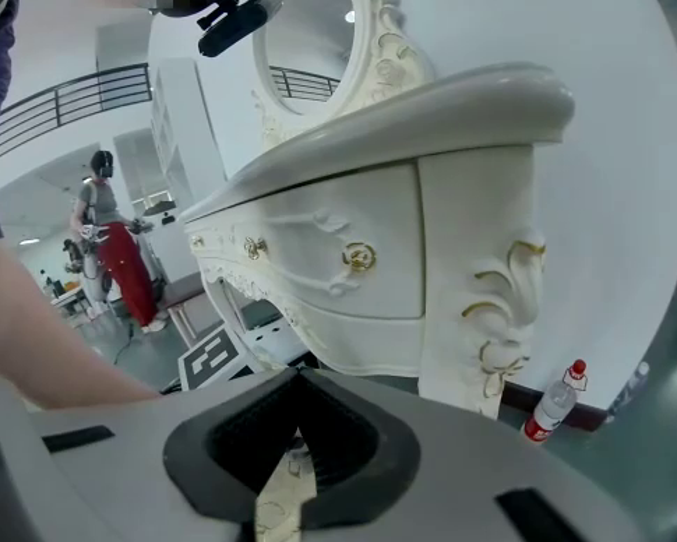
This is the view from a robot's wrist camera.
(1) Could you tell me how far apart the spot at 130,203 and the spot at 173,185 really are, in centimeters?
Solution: 164.6 centimeters
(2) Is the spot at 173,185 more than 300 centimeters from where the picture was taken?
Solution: no
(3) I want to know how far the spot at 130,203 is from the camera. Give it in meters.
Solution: 2.099 meters
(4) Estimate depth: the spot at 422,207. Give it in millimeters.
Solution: 134 millimeters
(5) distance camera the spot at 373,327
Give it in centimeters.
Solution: 19.3 centimeters
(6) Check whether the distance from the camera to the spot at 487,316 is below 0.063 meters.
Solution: no
